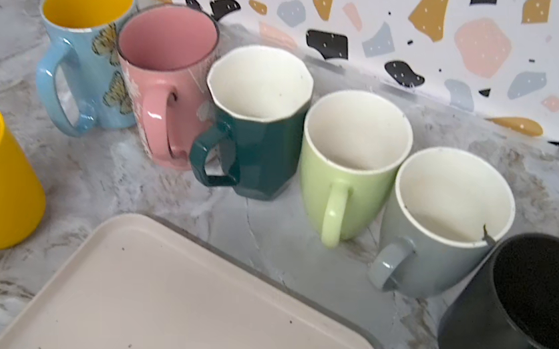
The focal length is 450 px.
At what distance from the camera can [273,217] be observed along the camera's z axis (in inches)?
16.59

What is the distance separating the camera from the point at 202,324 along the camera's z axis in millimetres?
351

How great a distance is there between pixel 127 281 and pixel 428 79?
40.0 cm

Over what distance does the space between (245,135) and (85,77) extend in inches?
6.98

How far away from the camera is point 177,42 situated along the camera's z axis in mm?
418

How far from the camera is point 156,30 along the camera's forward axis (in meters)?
0.41

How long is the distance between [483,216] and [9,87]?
1.670ft

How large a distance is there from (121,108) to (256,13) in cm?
23.9

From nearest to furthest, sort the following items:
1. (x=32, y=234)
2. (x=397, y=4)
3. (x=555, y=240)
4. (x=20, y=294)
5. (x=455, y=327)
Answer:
(x=555, y=240), (x=455, y=327), (x=20, y=294), (x=32, y=234), (x=397, y=4)

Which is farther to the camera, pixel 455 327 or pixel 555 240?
pixel 455 327

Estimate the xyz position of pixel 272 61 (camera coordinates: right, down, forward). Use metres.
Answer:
(-0.007, -0.087, 0.388)

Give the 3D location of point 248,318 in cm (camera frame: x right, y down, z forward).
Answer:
(-2.6, 11.1, 35.6)

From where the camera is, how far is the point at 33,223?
0.39m

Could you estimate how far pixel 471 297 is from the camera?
0.31 meters

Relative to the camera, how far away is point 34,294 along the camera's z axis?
36.3cm

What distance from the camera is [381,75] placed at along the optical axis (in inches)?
22.70

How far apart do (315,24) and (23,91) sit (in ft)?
1.15

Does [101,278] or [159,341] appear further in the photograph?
[101,278]

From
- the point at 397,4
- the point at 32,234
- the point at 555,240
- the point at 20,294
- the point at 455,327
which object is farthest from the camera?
the point at 397,4

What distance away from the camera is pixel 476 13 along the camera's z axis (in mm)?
484

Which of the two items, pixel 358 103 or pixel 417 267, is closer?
pixel 417 267

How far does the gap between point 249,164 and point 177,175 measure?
0.10 meters

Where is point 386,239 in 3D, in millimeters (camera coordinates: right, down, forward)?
(79, 47, 337)
